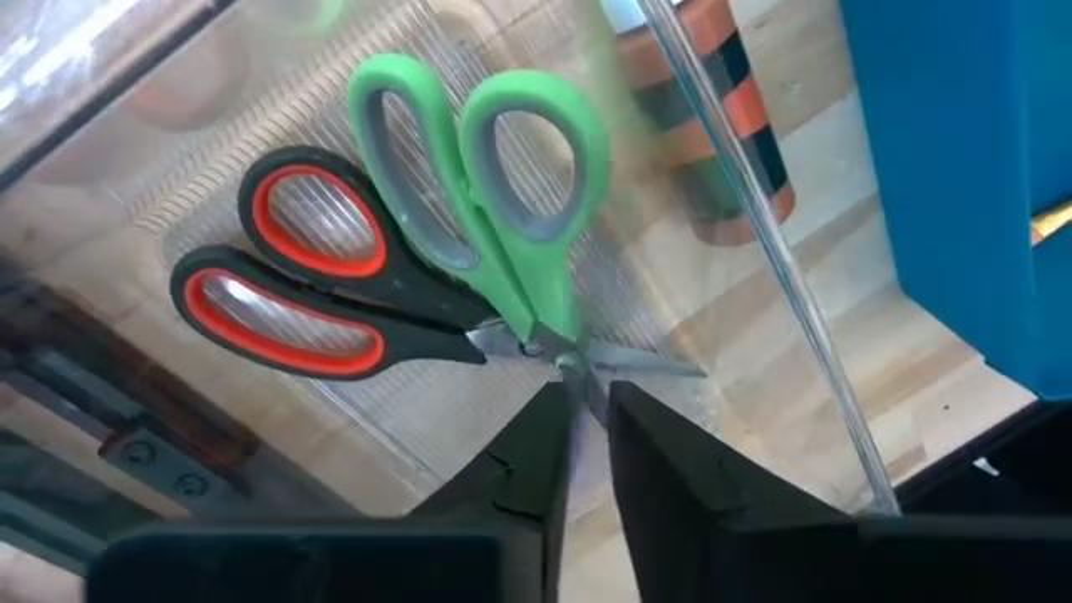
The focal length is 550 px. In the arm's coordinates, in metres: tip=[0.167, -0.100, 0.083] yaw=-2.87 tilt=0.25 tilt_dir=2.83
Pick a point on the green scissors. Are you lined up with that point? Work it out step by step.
Green scissors: at (511, 265)
Going straight down, the gripper lands at: (529, 273)
Error right in the image ~ -0.005 m
Error up in the image ~ 0.000 m
Image right, in the arm's axes = (cos(yaw), sin(yaw)) = (cos(-2.87), sin(-2.87)) = (-0.963, -0.268)
Image up, in the arm's axes = (-sin(yaw), cos(yaw)) = (0.268, -0.963)
Move = error right * image right + error up * image up = -0.005 * (-0.963, -0.268) + 0.000 * (0.268, -0.963) = (0.005, 0.001) m
Goal = tip + move = (0.167, -0.100) + (0.005, 0.001) = (0.172, -0.099) m
Distance to move = sqrt(0.005**2 + 0.001**2) = 0.005 m
Lined up (within 0.02 m)? 0.005 < 0.02, so yes
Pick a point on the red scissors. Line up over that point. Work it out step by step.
Red scissors: at (362, 312)
Going straight down, the gripper lands at: (529, 273)
Error right in the image ~ -0.053 m
Error up in the image ~ -0.018 m
Image right, in the arm's axes = (cos(yaw), sin(yaw)) = (cos(-2.87), sin(-2.87)) = (-0.963, -0.268)
Image up, in the arm's axes = (-sin(yaw), cos(yaw)) = (0.268, -0.963)
Move = error right * image right + error up * image up = -0.053 * (-0.963, -0.268) + (-0.018) * (0.268, -0.963) = (0.046, 0.032) m
Goal = tip + move = (0.167, -0.100) + (0.046, 0.032) = (0.213, -0.068) m
Distance to move = sqrt(0.046**2 + 0.032**2) = 0.056 m
Lined up before the move (within 0.02 m)? 0.056 >= 0.02, so no
